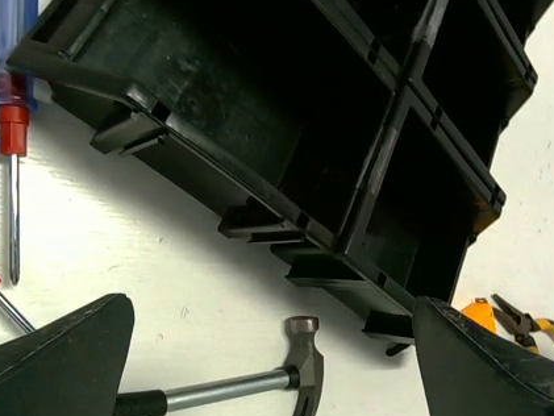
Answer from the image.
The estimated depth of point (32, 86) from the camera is 252mm.
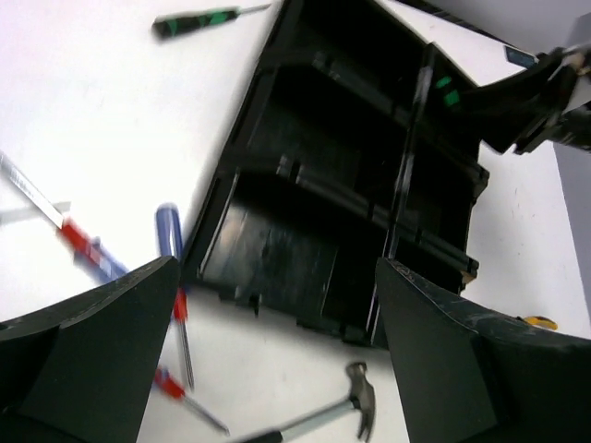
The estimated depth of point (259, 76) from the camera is 368mm.
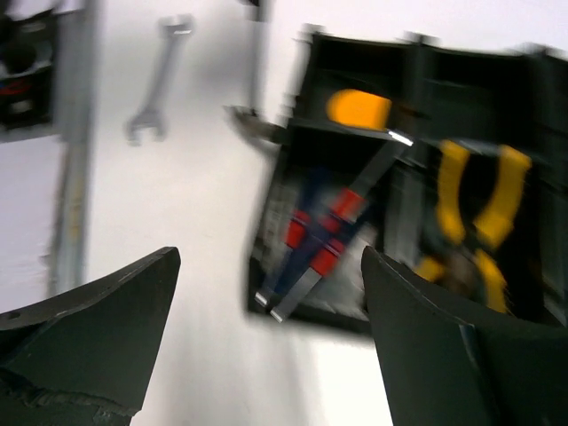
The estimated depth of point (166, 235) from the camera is 379mm.
